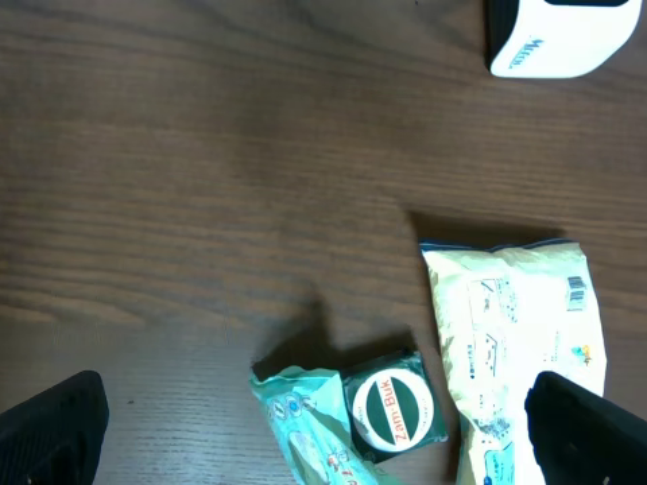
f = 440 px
(1) Is the packet @ [515, 301] less or more of a hazard to an arm working on the right side of the view than to one on the left?
Solution: more
(2) If the gripper moved left, as seen from its wrist camera, would that carry it toward the barcode?
Solution: no
(3) Which direction, right or left, do you sweep the packet @ [515, 301] to get it farther from the gripper, as the camera sees it?
Solution: right
